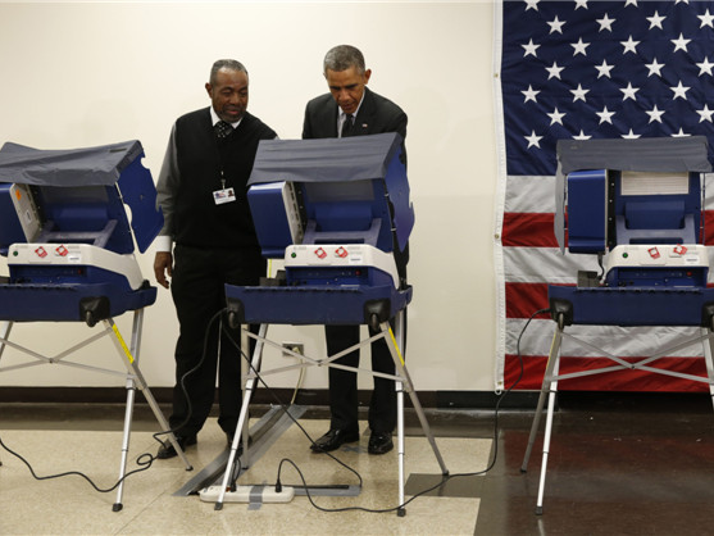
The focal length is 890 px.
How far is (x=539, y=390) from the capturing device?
15.0ft

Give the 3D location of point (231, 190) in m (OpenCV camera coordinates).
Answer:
(-0.54, -0.33, 3.84)

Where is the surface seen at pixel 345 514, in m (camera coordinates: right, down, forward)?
(-0.04, 0.85, 3.08)

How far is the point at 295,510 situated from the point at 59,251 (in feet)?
4.04

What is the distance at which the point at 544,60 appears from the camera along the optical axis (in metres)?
4.52

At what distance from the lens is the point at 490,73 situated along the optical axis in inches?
180

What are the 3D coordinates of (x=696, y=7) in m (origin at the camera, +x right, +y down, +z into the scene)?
(1.68, -1.29, 4.41)

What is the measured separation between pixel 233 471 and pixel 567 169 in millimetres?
1736

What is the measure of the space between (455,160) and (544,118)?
0.49m

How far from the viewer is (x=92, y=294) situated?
307 centimetres

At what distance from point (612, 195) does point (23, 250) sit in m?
2.10

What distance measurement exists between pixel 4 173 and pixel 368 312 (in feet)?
4.83

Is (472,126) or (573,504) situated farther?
(472,126)

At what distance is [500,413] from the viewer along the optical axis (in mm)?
4558

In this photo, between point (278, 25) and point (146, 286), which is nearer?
point (146, 286)

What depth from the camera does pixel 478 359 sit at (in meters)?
4.65

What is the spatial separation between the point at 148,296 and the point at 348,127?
1109 millimetres

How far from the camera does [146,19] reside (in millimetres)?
4843

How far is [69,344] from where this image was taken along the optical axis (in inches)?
197

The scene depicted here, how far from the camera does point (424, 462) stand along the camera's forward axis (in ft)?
12.2

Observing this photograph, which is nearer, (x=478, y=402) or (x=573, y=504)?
(x=573, y=504)
